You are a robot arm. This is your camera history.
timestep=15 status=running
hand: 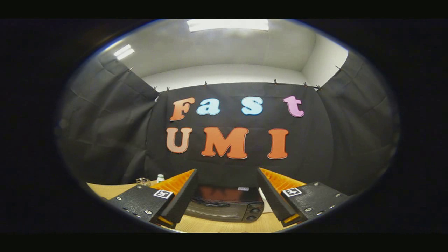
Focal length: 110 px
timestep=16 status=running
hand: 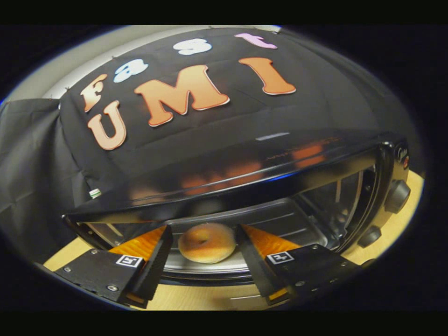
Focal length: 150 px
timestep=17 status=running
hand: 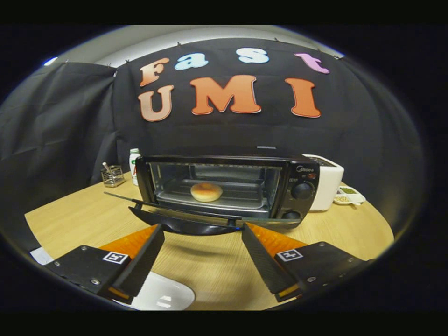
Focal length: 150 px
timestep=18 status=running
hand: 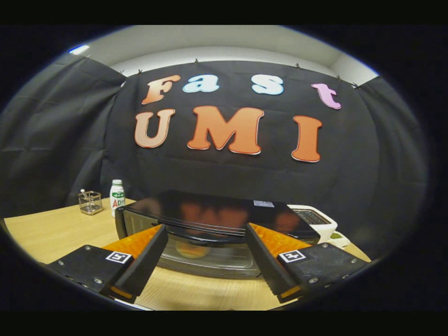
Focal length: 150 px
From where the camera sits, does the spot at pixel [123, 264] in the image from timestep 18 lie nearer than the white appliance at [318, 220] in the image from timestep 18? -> Yes
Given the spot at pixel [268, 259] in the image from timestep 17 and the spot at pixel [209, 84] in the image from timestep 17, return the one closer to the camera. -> Between the spot at pixel [268, 259] in the image from timestep 17 and the spot at pixel [209, 84] in the image from timestep 17, the one that comes first in depth is the spot at pixel [268, 259] in the image from timestep 17.
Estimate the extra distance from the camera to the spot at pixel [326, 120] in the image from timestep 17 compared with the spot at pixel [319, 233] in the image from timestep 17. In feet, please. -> Relative to the spot at pixel [319, 233] in the image from timestep 17, the spot at pixel [326, 120] in the image from timestep 17 is further back by 1.3 ft.
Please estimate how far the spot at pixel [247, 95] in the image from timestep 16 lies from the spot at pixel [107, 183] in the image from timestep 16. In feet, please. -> The distance separating the spot at pixel [247, 95] in the image from timestep 16 and the spot at pixel [107, 183] in the image from timestep 16 is roughly 3.0 ft.
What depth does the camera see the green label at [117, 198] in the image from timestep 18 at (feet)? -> The z-distance from the camera to the green label at [117, 198] in the image from timestep 18 is 1.4 ft.
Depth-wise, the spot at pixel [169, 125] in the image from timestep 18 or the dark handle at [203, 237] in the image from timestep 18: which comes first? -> Looking at the spot at pixel [169, 125] in the image from timestep 18 and the dark handle at [203, 237] in the image from timestep 18, what sits nearer the lens is the dark handle at [203, 237] in the image from timestep 18.
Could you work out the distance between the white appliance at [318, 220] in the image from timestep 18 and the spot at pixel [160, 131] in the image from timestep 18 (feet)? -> The distance from the white appliance at [318, 220] in the image from timestep 18 to the spot at pixel [160, 131] in the image from timestep 18 is 2.9 ft.
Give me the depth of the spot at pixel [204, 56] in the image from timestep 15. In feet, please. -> The z-distance from the camera to the spot at pixel [204, 56] in the image from timestep 15 is 6.5 ft.
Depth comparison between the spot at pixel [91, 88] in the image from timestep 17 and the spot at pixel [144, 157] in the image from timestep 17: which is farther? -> Checking the spot at pixel [91, 88] in the image from timestep 17 against the spot at pixel [144, 157] in the image from timestep 17, the farther from the camera turns out to be the spot at pixel [91, 88] in the image from timestep 17.
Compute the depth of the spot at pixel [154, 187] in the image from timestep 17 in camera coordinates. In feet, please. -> Relative to the camera, the spot at pixel [154, 187] in the image from timestep 17 sits at a depth of 1.0 ft.
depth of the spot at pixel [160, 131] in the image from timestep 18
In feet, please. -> The estimated depth of the spot at pixel [160, 131] in the image from timestep 18 from the camera is 2.6 ft.
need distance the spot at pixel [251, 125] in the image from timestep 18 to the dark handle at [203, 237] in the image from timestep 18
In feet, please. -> In the real scene, the spot at pixel [251, 125] in the image from timestep 18 and the dark handle at [203, 237] in the image from timestep 18 are separated by 2.2 ft, point to point.
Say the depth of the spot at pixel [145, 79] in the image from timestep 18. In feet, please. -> The camera is separated from the spot at pixel [145, 79] in the image from timestep 18 by 2.7 ft.
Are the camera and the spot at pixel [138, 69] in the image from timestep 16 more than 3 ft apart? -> No
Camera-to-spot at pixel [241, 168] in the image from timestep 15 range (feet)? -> The distance between the lens and the spot at pixel [241, 168] in the image from timestep 15 is 2.7 ft.
